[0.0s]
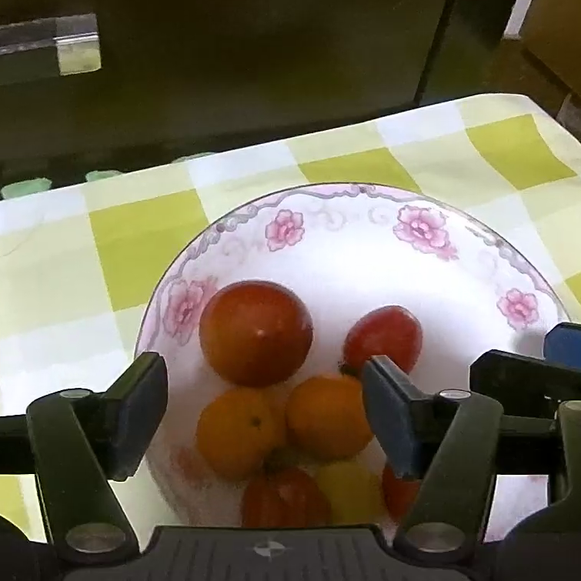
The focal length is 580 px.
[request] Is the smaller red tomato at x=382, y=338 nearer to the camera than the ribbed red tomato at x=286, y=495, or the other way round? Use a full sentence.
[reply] Checking the ribbed red tomato at x=286, y=495 against the smaller red tomato at x=382, y=338, the one with less depth is the ribbed red tomato.
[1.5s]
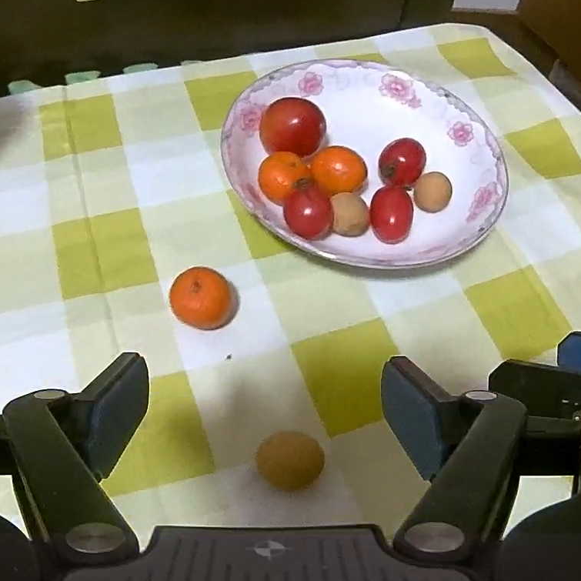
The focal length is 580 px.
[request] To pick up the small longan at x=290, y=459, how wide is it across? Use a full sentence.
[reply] The small longan at x=290, y=459 has a width of 0.032 m.
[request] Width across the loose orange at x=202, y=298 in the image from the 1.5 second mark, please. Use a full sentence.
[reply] For the loose orange at x=202, y=298 in the image from the 1.5 second mark, the width is 0.036 m.
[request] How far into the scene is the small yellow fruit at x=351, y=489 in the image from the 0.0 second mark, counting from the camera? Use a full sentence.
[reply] The depth of the small yellow fruit at x=351, y=489 in the image from the 0.0 second mark is 0.182 m.
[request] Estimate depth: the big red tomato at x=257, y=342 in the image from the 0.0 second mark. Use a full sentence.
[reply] The distance from the camera to the big red tomato at x=257, y=342 in the image from the 0.0 second mark is 0.198 m.
